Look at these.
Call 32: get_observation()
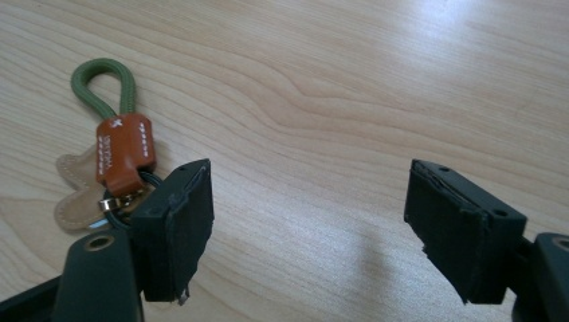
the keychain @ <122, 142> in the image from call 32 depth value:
5.0 inches
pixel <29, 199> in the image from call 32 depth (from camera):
5.4 inches
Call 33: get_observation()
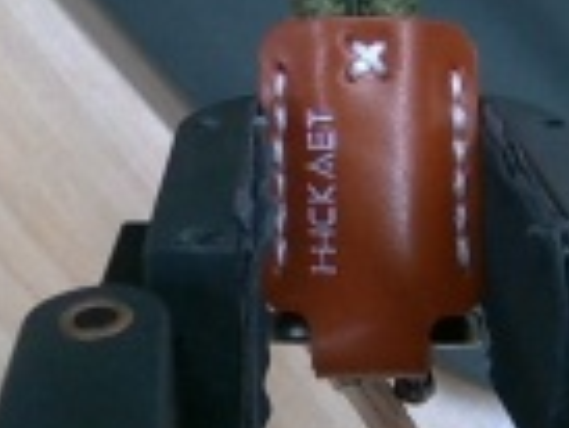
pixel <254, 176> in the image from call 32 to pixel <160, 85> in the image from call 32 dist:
3.3 inches
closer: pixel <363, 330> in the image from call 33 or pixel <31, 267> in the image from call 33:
pixel <363, 330> in the image from call 33
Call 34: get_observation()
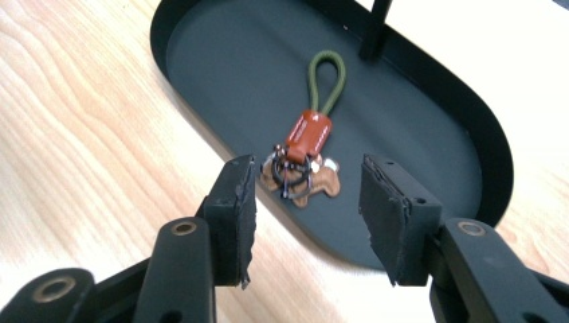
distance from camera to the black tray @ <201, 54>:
10.0 inches
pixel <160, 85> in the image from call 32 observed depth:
6.8 inches
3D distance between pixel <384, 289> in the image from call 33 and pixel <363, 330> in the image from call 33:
0.2 inches
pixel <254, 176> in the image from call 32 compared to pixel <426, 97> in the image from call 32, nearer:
pixel <254, 176> in the image from call 32
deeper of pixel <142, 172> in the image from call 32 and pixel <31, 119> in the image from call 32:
pixel <31, 119> in the image from call 32
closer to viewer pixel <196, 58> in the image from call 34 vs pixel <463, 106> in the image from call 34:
pixel <463, 106> in the image from call 34
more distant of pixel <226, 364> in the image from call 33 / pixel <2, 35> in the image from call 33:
pixel <2, 35> in the image from call 33
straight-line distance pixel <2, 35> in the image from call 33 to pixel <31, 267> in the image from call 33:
2.6 inches
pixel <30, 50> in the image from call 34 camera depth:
10.2 inches
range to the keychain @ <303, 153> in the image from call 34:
8.3 inches
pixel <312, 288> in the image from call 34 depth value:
7.5 inches
